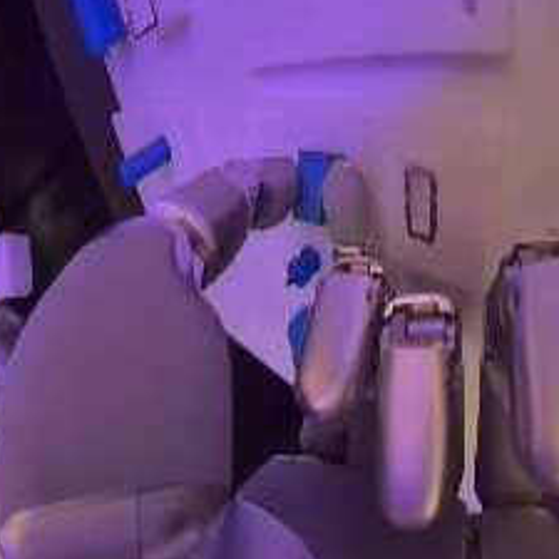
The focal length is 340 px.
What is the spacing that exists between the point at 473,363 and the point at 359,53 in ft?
0.357

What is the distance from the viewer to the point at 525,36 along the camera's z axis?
0.063 meters

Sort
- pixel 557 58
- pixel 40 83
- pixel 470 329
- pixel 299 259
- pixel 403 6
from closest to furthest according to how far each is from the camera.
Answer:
pixel 557 58 → pixel 403 6 → pixel 470 329 → pixel 299 259 → pixel 40 83

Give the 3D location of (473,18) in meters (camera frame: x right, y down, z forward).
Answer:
(0.051, -0.055, 0.069)

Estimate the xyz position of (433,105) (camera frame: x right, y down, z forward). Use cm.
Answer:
(4.7, -4.3, 9.1)

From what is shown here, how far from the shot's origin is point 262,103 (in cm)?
14.8

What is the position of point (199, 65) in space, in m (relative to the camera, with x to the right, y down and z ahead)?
(-0.045, -0.095, 0.169)

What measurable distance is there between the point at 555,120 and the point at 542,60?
0.53 inches

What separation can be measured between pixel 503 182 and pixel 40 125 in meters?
0.669

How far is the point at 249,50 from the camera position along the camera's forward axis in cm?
13.5

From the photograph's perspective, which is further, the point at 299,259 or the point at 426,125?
the point at 299,259

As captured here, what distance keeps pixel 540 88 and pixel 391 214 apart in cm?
6.6

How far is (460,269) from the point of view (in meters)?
0.112

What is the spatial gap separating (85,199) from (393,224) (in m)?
0.625

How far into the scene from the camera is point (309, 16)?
0.104m

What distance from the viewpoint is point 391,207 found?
122 mm

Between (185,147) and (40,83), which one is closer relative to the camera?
(185,147)

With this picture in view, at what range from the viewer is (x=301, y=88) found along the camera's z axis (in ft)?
0.415

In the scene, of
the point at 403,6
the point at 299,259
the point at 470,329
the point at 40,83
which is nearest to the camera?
the point at 403,6

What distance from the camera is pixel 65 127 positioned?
51.0 cm

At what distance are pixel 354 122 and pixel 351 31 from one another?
0.028 m

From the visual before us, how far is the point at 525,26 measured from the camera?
0.203 feet

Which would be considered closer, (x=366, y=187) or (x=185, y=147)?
(x=366, y=187)
